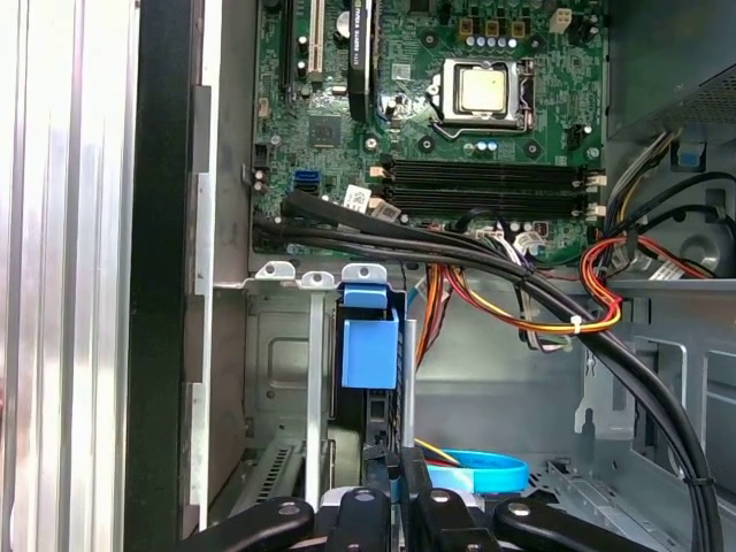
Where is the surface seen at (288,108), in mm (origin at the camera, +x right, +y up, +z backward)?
(-56, 120, -315)

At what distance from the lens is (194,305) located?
16.2 cm

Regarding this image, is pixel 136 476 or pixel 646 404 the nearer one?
pixel 136 476

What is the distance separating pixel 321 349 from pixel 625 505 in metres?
0.231

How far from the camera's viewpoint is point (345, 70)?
1.034 feet

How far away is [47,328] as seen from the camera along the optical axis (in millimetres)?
326

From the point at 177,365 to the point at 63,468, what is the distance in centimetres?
25.7

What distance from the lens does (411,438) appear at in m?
0.186

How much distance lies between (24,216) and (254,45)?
206mm

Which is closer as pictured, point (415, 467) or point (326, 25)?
point (415, 467)

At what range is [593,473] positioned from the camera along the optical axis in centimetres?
31.9

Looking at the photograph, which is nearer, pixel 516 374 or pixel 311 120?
pixel 311 120

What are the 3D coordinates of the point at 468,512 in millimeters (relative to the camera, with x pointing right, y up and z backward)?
(24, -54, -106)

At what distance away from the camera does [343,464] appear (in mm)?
179

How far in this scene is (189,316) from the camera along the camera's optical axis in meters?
0.160

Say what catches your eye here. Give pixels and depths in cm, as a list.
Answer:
- disk (370,352): 17.4 cm

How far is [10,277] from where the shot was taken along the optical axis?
325 millimetres

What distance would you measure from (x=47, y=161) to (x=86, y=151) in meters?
0.029
